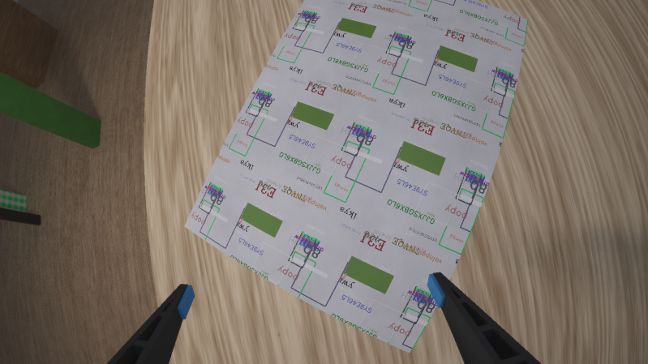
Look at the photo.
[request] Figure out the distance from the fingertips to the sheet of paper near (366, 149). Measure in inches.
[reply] 5.2 inches
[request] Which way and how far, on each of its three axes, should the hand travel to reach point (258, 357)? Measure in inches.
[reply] left 1.5 inches, down 4.8 inches and forward 2.2 inches
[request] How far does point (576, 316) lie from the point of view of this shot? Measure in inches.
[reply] 6.2 inches
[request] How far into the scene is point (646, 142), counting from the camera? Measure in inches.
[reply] 6.3 inches
